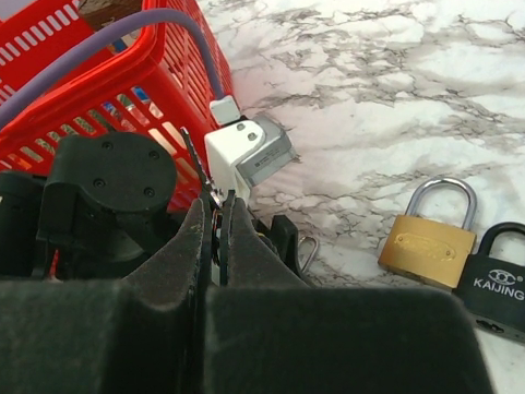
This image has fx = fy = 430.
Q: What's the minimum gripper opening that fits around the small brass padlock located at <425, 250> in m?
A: about 0.062m
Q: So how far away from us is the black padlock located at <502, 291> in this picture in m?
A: about 0.302m
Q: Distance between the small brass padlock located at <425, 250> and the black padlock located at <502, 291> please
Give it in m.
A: about 0.065m
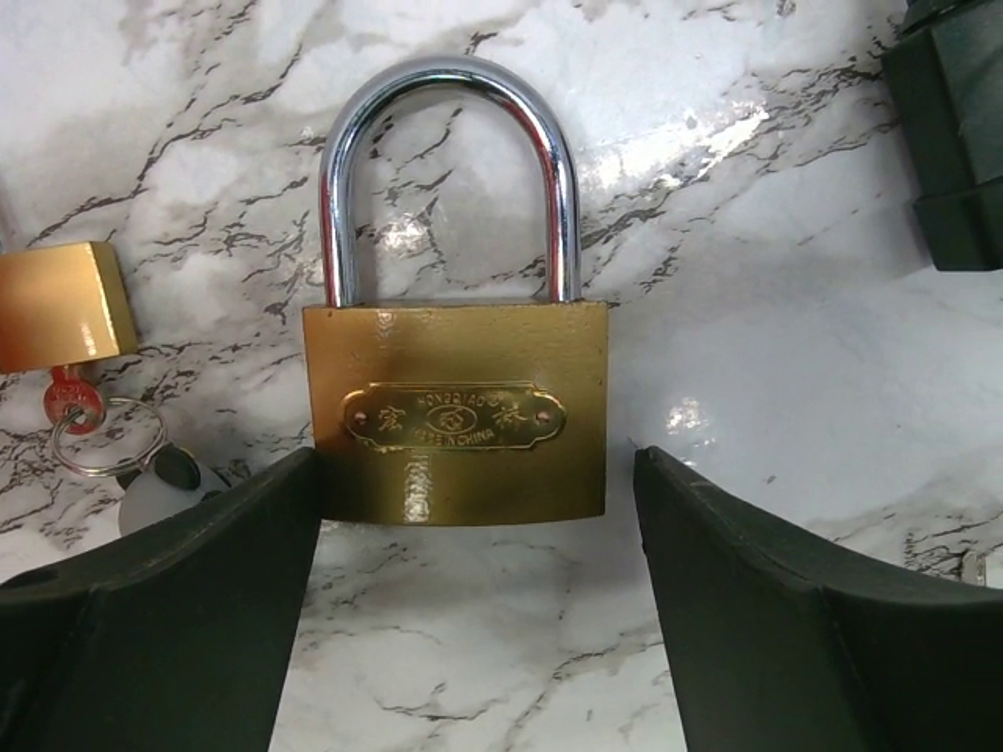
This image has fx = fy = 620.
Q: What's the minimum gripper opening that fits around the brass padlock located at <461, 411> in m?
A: about 0.057m
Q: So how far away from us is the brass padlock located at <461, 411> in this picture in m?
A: about 0.131m
